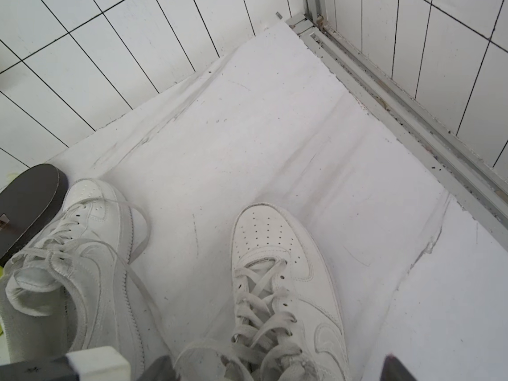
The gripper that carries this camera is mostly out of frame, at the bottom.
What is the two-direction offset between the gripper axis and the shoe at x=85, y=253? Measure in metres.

Left by 0.213 metres, then down by 0.105 metres

